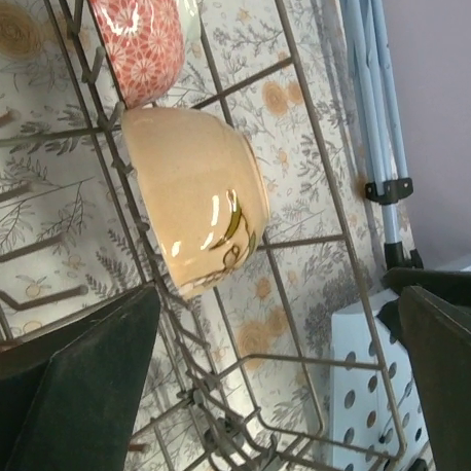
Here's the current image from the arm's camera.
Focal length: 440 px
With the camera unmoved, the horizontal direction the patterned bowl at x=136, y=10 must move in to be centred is right.
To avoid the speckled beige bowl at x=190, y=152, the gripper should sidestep right.
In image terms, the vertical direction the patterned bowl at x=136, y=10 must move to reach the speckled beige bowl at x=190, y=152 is down.
